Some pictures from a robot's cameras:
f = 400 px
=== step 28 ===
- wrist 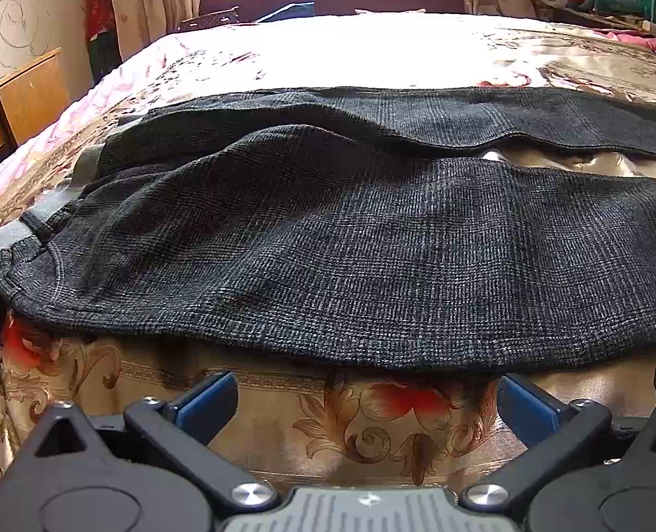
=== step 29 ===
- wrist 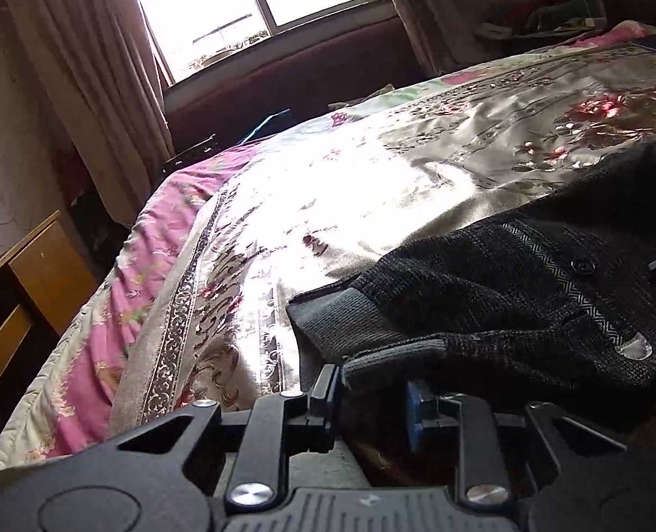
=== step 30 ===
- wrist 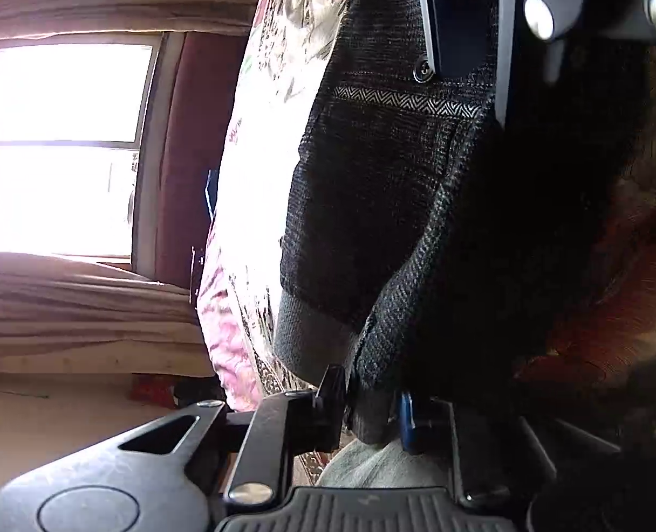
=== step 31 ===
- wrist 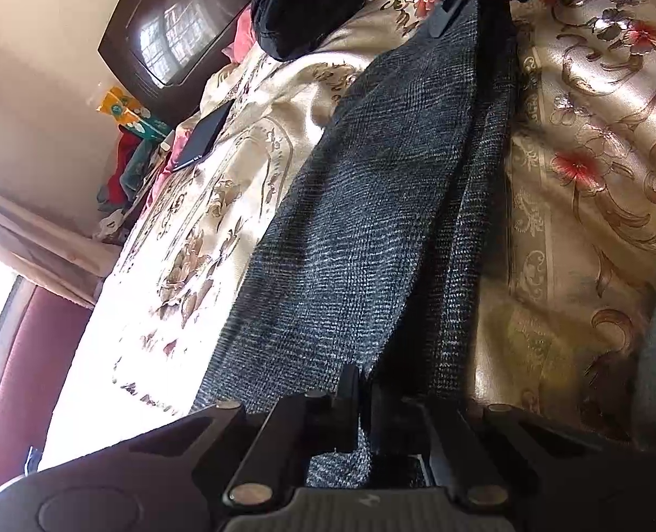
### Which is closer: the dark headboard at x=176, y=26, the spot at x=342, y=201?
The spot at x=342, y=201.

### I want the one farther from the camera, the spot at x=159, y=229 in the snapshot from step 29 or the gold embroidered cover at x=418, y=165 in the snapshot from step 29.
The spot at x=159, y=229 in the snapshot from step 29.

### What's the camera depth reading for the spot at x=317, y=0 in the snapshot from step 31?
0.497 m.

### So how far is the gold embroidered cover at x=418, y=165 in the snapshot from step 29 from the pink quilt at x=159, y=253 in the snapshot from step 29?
0.466 m.

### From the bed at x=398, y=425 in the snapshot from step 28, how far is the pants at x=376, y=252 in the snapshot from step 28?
0.097 m.

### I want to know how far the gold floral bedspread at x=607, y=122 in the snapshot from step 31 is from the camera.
0.154 m.

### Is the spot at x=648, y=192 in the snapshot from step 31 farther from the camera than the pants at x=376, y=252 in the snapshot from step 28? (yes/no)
No.

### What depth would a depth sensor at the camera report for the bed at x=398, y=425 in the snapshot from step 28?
0.162 m.

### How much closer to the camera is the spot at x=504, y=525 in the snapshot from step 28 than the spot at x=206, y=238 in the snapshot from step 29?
0.562 m.

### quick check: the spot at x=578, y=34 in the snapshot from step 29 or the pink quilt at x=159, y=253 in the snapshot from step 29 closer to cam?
The pink quilt at x=159, y=253 in the snapshot from step 29.

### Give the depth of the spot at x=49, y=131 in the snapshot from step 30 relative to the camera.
2.028 m.

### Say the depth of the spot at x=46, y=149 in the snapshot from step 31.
1.799 m.

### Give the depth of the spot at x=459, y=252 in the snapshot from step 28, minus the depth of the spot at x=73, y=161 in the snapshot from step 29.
-1.758 m.

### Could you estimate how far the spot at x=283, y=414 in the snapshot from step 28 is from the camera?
0.166 m.

